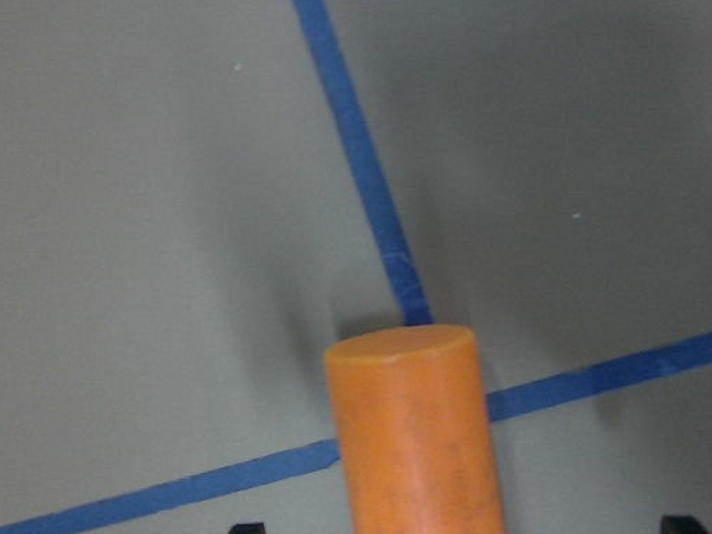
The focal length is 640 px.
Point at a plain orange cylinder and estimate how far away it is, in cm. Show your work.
Pixel: (405, 384)
Endpoints: (349, 491), (494, 467)
Apparent size = sqrt((494 - 349)**2 + (491 - 467)**2) = 147 px
True size ~ 4.3 cm
Depth = focal length * true size / apparent size = 640 * 4.3 / 147 = 18.7 cm
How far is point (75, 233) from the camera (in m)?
0.224
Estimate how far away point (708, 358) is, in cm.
20.8
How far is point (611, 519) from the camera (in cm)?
21.8
